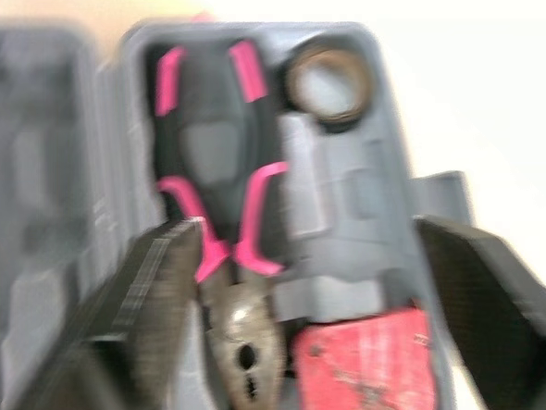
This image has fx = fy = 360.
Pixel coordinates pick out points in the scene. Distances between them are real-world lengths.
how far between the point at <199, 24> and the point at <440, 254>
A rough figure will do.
Around 13 cm

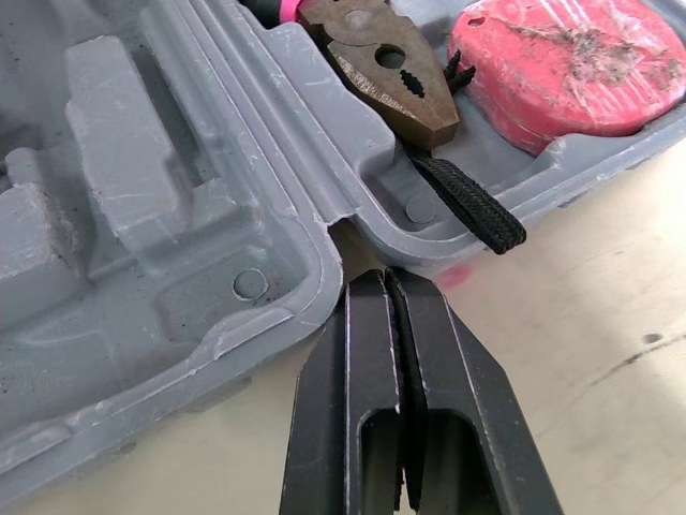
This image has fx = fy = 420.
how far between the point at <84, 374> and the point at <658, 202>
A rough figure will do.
Around 17 cm

